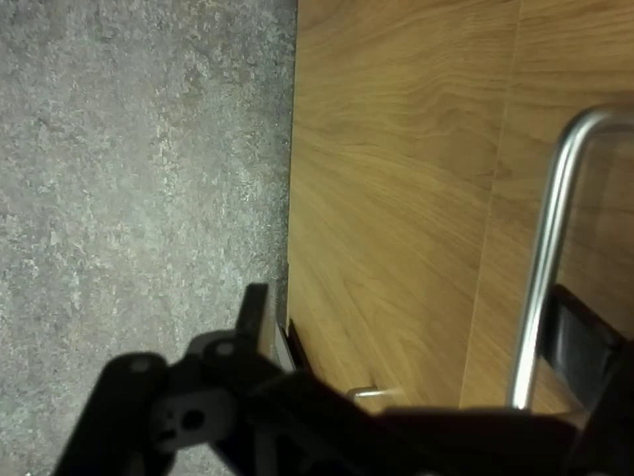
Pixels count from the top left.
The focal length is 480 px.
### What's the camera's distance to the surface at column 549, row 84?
18.5 cm

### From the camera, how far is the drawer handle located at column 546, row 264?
15.3 cm

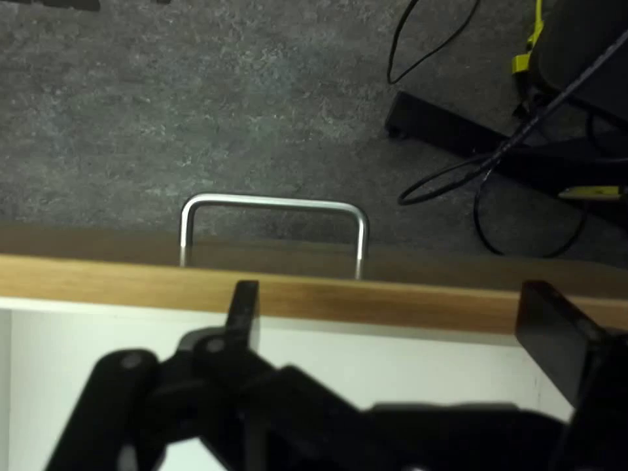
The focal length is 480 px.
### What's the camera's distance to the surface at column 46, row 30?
98.6 cm

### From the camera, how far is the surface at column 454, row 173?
105.1 cm

